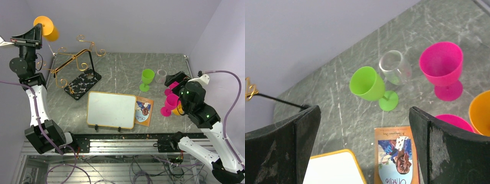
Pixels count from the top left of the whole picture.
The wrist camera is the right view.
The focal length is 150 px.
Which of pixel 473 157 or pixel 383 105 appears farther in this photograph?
pixel 383 105

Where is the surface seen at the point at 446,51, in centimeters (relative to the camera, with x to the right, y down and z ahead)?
(16.8, -8.6, 32.7)

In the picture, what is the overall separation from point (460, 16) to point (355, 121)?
51.6 centimetres

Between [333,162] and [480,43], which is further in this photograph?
[480,43]

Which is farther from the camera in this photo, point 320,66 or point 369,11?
point 320,66

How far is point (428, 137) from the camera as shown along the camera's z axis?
10.5 cm

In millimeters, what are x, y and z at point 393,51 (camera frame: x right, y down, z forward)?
(56, -93, 360)

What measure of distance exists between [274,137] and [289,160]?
0.078ft

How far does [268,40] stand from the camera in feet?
2.063

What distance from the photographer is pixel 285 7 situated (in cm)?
53.4

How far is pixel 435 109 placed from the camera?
43.3cm

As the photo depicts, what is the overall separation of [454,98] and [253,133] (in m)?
0.449

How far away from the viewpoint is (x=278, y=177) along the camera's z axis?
3.17 inches

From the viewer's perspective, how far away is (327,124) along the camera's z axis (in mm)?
635

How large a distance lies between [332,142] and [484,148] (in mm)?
588

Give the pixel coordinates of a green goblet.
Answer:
(369,86)

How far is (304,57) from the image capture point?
2.459ft

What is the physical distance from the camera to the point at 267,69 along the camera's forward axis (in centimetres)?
75.8
